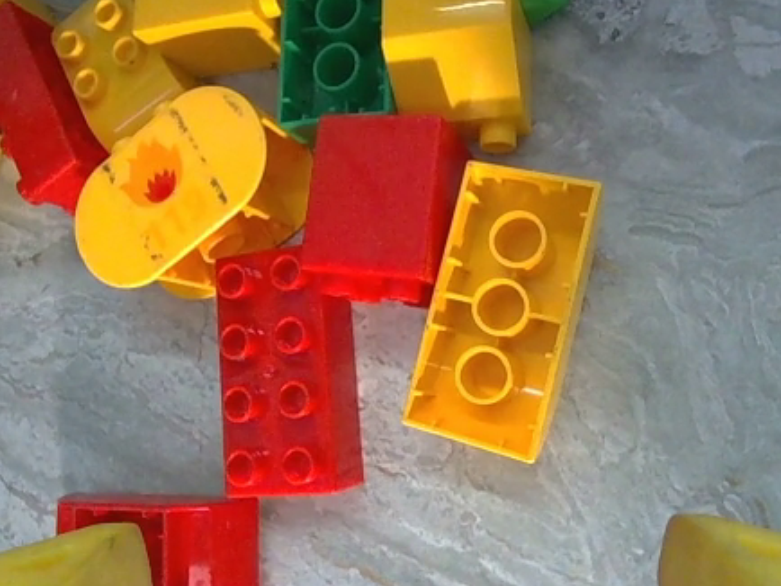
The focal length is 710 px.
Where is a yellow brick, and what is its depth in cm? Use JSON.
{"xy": [522, 238], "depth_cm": 16.6}
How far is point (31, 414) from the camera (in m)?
0.23
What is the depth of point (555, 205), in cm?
16.2
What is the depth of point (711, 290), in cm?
16.7
